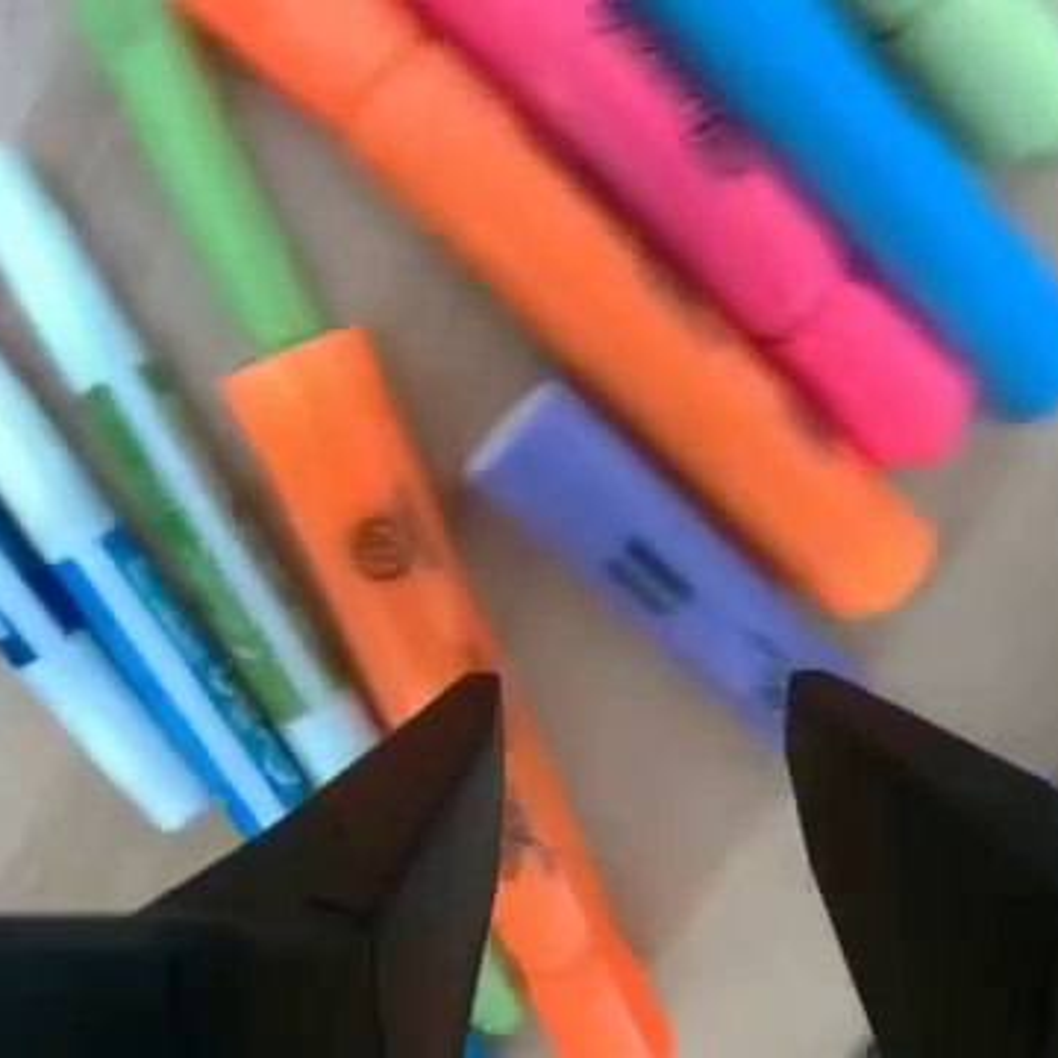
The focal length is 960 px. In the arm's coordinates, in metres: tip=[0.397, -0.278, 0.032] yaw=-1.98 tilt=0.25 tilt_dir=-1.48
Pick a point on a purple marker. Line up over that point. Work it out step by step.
Purple marker: pixel (645, 559)
Spot straight below the gripper: (557, 608)
Error right in the image ≈ 0.010 m
Error up in the image ≈ 0.011 m
Image right, in the arm's axes = (cos(yaw), sin(yaw)) = (cos(-1.98), sin(-1.98)) = (-0.398, -0.917)
Image up, in the arm's axes = (-sin(yaw), cos(yaw)) = (0.917, -0.398)
Move = error right × image right + error up × image up = 0.010 × (-0.398, -0.917) + 0.011 × (0.917, -0.398) = (0.006, -0.014) m
Goal = tip + move = (0.397, -0.278) + (0.006, -0.014) = (0.403, -0.292) m
Length of the move = √(0.006² + (-0.014)²) = 0.015 m
Lined up already (within 0.02 m)? 0.015 < 0.02, so yes
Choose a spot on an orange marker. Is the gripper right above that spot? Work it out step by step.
Orange marker: pixel (407, 636)
Spot straight below the gripper: (557, 608)
Error right in the image ≈ -0.023 m
Error up in the image ≈ 0.001 m
Image right, in the arm's axes = (cos(yaw), sin(yaw)) = (cos(-1.98), sin(-1.98)) = (-0.398, -0.917)
Image up, in the arm's axes = (-sin(yaw), cos(yaw)) = (0.917, -0.398)
Move = error right × image right + error up × image up = -0.023 × (-0.398, -0.917) + 0.001 × (0.917, -0.398) = (0.010, 0.021) m
Goal = tip + move = (0.397, -0.278) + (0.010, 0.021) = (0.407, -0.257) m
Length of the move = √(0.010² + 0.021²) = 0.023 m
Lined up (within 0.02 m)? 0.023 ≥ 0.02, so no
